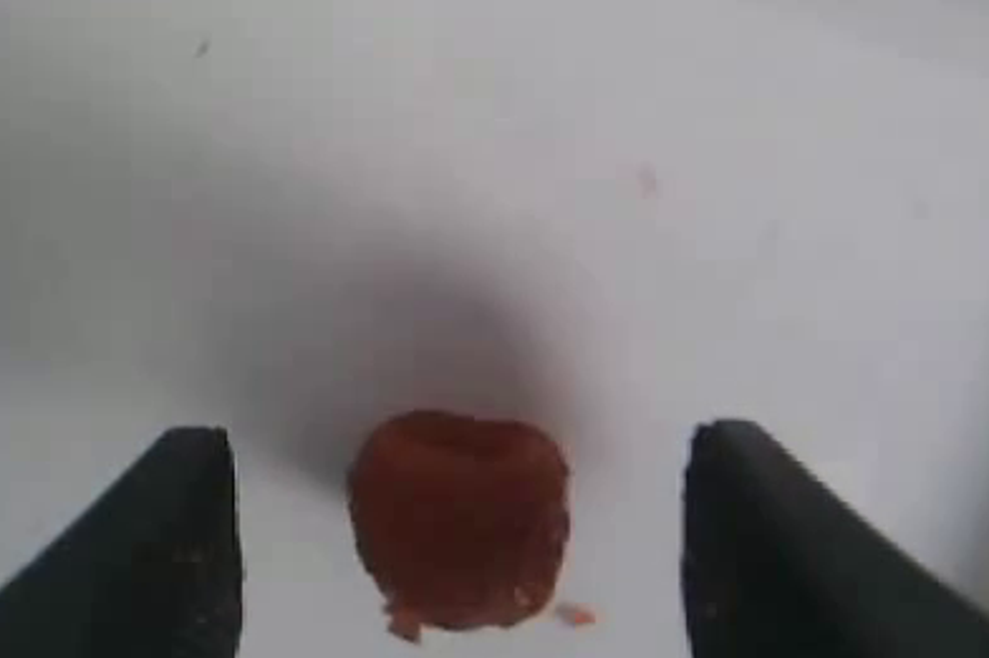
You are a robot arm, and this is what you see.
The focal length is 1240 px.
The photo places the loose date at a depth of 13 centimeters.
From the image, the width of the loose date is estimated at 2 centimeters.
